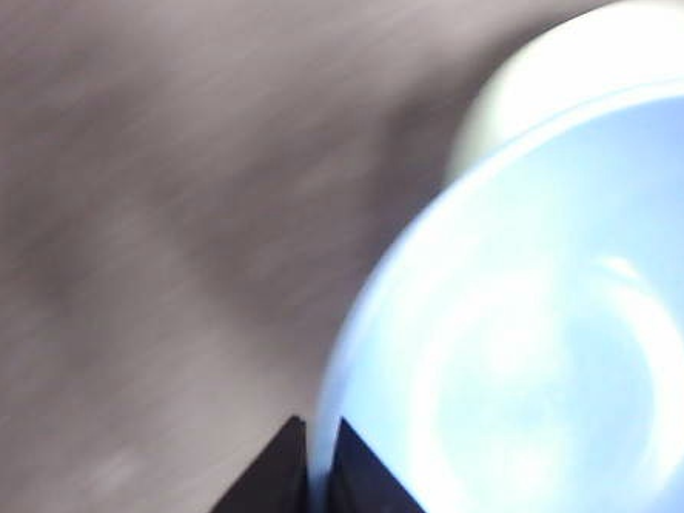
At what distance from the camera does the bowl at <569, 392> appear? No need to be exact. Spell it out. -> One hundred sixty-seven millimetres.
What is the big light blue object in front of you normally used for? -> Holding food
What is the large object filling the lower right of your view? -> A bowl
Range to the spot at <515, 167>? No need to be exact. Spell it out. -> One hundred thirty-five millimetres.
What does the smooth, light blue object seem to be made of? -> Plastic, by the look of it
